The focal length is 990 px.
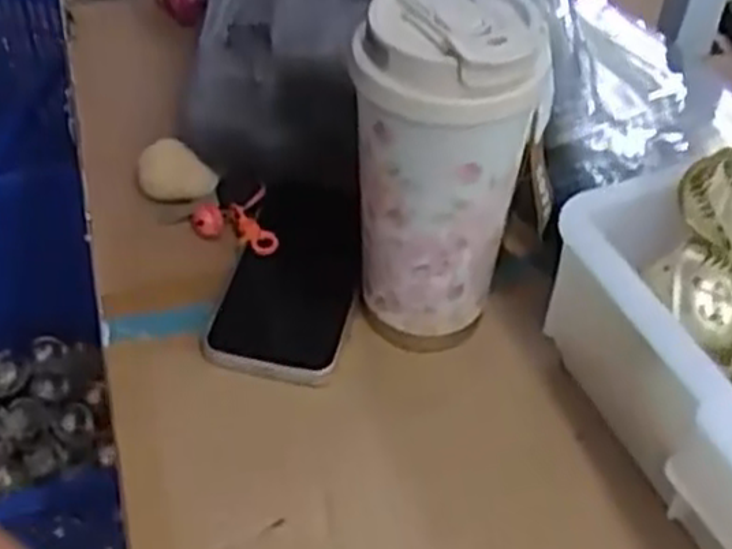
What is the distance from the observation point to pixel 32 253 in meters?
1.15

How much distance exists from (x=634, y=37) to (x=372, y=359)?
0.36 metres

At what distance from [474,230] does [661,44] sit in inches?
13.55

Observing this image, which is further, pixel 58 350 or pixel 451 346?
pixel 58 350

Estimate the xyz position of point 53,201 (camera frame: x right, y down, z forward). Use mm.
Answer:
(-357, -83, 1111)

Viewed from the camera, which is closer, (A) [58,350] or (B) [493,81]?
(B) [493,81]

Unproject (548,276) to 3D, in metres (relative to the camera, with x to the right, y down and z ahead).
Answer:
(0.096, 0.001, 0.530)

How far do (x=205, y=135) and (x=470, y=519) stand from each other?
0.30m

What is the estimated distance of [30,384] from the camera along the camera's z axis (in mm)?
1235

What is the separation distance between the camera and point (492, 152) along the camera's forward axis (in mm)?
441

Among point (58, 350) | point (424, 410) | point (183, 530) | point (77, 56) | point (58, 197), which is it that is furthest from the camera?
point (58, 350)

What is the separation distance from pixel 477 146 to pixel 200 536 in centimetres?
21.7

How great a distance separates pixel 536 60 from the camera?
1.361 feet

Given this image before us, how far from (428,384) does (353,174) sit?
0.453ft

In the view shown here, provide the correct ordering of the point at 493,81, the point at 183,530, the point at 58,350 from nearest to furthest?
the point at 493,81, the point at 183,530, the point at 58,350

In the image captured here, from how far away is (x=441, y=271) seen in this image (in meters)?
0.49

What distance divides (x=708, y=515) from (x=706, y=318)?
0.08 meters

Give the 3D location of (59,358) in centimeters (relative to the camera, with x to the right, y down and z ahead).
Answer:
(-40.0, 11.0, 127.3)

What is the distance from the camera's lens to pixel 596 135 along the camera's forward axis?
0.60 m

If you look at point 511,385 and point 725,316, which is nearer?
point 725,316

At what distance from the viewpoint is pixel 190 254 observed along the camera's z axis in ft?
1.92

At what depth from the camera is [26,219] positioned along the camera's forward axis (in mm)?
1127

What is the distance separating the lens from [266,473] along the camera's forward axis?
1.577ft
